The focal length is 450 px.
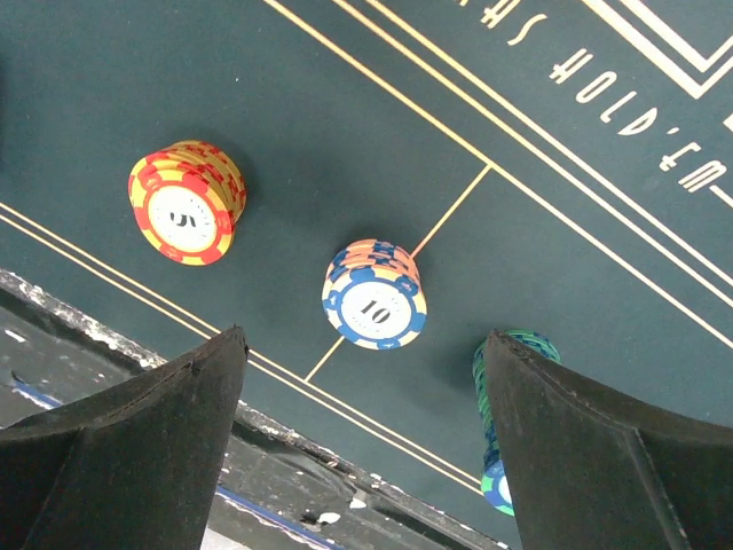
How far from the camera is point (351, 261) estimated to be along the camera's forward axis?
0.581 feet

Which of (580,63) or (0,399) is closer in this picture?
(580,63)

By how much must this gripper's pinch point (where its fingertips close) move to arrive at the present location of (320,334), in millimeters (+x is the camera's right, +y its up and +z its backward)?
(-22, -8, -77)

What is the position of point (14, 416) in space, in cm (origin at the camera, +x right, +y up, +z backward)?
(-25.0, -9.7, -31.4)

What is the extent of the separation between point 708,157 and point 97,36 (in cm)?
22.6

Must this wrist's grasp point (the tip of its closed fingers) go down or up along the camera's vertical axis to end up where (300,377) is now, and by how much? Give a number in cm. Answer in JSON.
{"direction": "down", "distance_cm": 3.4}

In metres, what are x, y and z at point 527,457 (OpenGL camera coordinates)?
(0.039, -0.043, -0.108)

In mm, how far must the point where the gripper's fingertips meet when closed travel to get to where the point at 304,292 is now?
73

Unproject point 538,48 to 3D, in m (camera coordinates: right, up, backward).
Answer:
(0.056, 0.076, -0.146)

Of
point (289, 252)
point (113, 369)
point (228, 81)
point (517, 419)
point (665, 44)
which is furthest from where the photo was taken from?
point (113, 369)

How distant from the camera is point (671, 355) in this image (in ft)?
0.657

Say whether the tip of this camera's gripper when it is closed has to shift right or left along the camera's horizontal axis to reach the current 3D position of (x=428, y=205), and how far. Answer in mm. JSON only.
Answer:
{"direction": "right", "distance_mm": 26}

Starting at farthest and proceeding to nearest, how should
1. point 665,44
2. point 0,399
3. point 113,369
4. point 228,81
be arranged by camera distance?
1. point 0,399
2. point 113,369
3. point 228,81
4. point 665,44

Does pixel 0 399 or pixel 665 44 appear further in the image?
pixel 0 399

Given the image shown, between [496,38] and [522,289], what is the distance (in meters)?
0.100

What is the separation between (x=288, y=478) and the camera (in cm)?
30.9

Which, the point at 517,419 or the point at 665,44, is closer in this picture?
the point at 517,419

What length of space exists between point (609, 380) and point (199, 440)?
0.189m

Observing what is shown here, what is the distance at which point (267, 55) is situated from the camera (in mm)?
161

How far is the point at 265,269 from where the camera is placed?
8.31 inches

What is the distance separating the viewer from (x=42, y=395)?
0.983 ft

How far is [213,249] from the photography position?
17.7 centimetres

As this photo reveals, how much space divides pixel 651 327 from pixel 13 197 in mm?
300

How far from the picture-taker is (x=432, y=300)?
20.5 cm

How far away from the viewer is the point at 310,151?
17.7 cm

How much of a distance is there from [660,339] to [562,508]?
0.469 feet

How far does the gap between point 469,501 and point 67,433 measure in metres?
0.269
